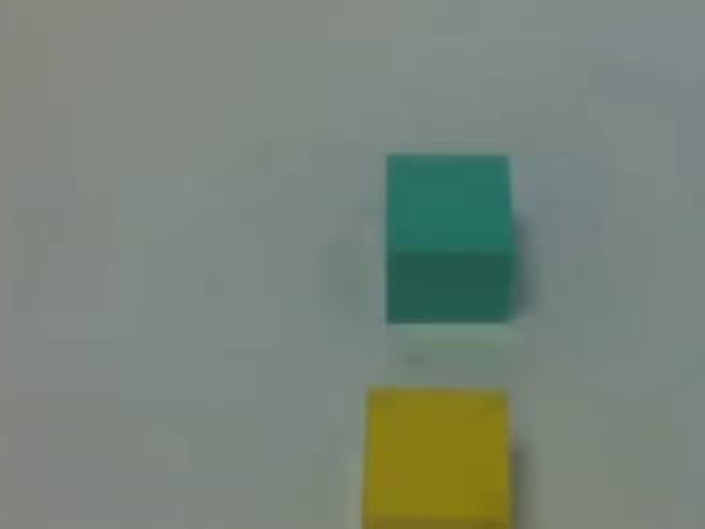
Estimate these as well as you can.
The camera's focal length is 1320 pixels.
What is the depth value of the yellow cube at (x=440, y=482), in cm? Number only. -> 35.9
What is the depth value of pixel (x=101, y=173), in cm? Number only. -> 47.9
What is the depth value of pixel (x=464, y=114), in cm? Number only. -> 49.7
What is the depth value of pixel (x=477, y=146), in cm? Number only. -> 48.6
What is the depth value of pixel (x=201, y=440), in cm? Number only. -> 40.8
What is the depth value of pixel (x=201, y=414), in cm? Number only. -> 41.4
